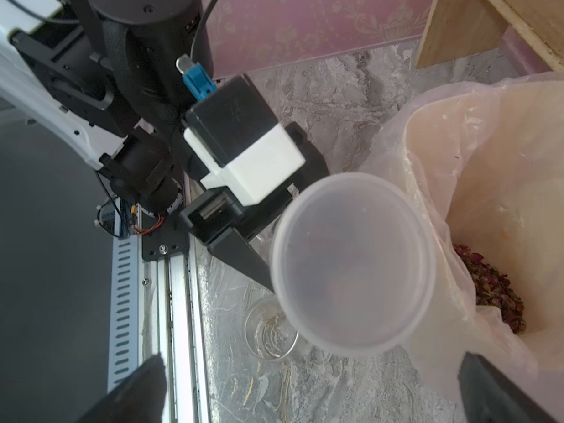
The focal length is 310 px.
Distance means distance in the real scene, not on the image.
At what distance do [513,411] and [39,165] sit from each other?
29.86 inches

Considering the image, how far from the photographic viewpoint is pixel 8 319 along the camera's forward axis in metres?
0.502

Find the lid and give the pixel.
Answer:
(354,262)

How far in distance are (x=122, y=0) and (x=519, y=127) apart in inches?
14.01

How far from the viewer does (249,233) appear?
0.213 m

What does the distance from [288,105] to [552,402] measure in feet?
1.842

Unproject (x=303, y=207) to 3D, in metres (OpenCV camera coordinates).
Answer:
(0.007, -0.001, 0.096)

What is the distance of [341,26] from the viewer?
26.77 inches

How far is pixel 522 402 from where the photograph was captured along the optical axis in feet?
0.220

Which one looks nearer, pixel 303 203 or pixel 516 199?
pixel 303 203

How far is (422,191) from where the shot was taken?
0.222 m

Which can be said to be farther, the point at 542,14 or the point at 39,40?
the point at 542,14

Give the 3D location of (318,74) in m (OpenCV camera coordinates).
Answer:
(0.082, -0.276, 0.649)

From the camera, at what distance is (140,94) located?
212 millimetres

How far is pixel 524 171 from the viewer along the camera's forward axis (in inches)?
13.09

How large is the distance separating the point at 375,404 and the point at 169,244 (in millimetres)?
371

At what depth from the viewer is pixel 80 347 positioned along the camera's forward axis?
18.61 inches
